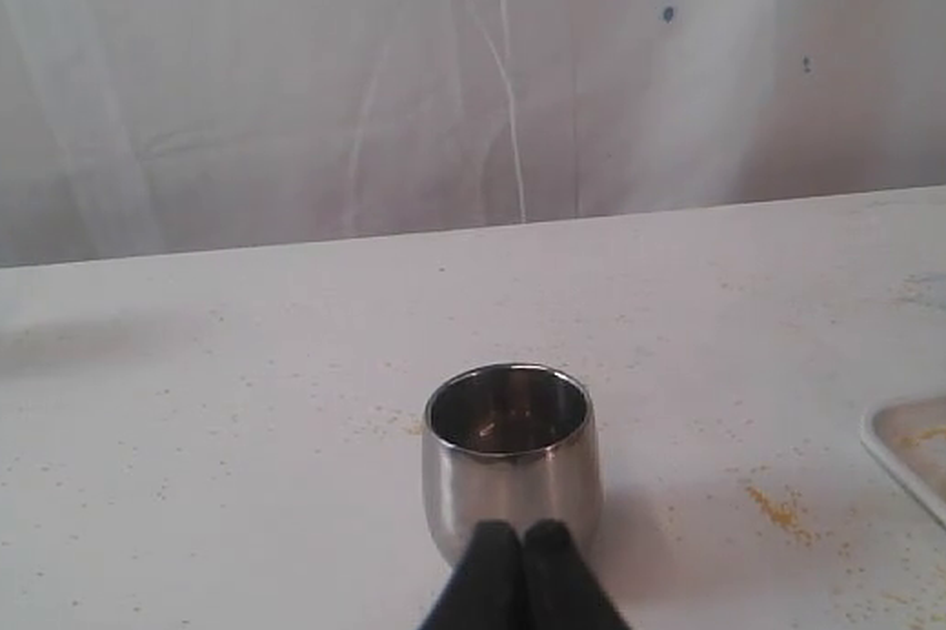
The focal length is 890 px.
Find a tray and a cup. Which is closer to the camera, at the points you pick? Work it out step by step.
Tray: pixel (934, 443), depth ~ 43.9 cm
Cup: pixel (508, 428), depth ~ 38.6 cm
Compare the depths: 38.6 < 43.9
Closer: cup
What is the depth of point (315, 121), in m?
0.75
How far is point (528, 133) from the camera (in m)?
0.76
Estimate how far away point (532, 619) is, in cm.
9.0
